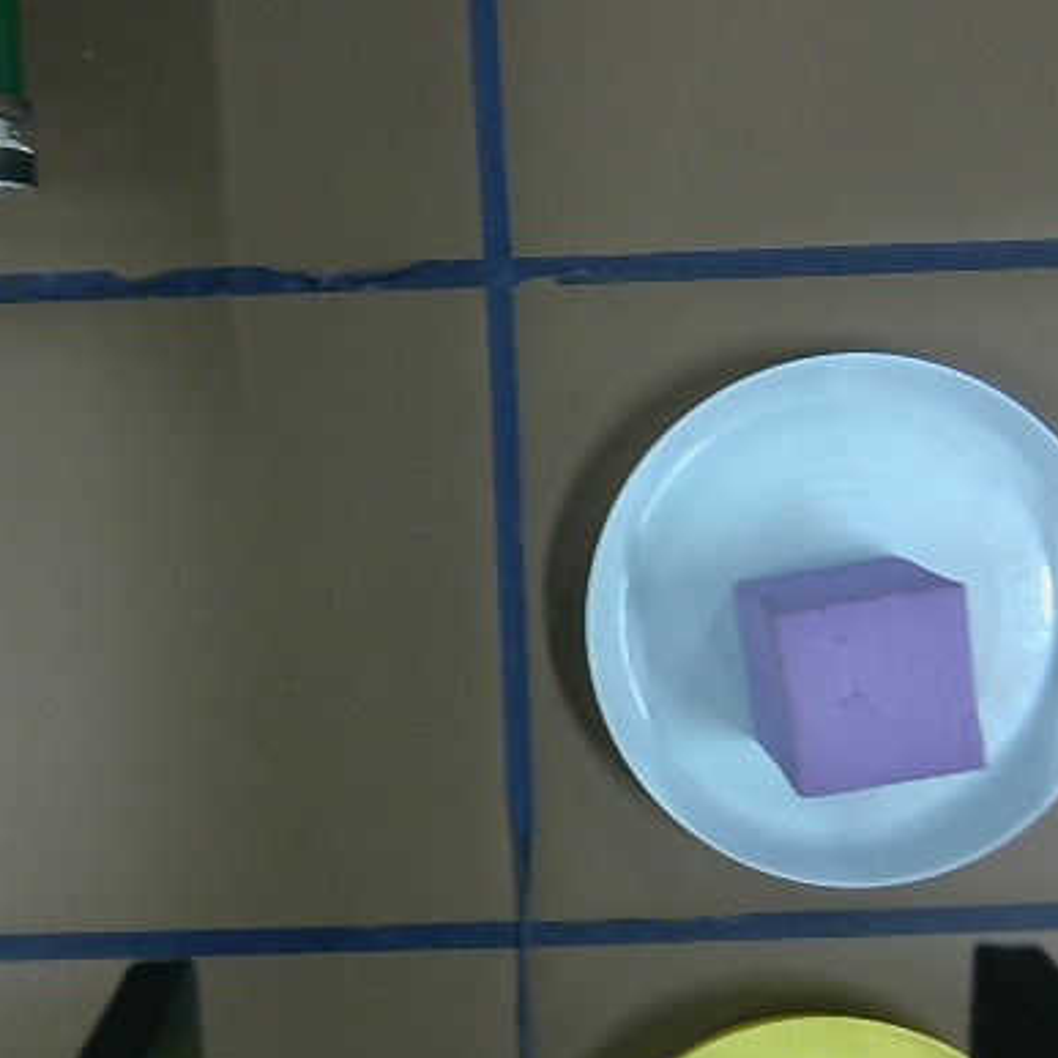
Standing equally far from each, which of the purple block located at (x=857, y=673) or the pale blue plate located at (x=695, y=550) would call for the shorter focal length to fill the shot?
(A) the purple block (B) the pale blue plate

(B) the pale blue plate

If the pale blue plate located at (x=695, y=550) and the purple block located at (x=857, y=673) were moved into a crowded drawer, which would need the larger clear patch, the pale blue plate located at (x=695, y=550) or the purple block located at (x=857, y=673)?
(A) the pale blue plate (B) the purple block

(A) the pale blue plate

